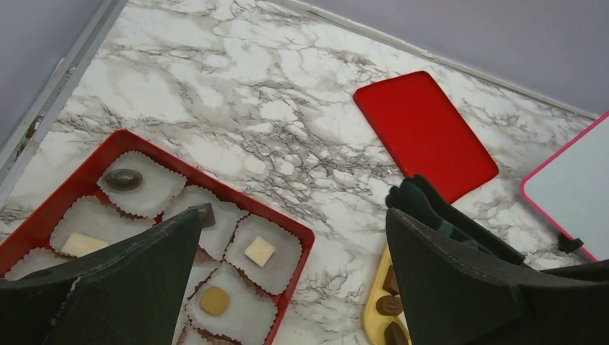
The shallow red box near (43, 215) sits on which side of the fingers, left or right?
left
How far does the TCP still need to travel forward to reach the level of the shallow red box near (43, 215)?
7.8 cm
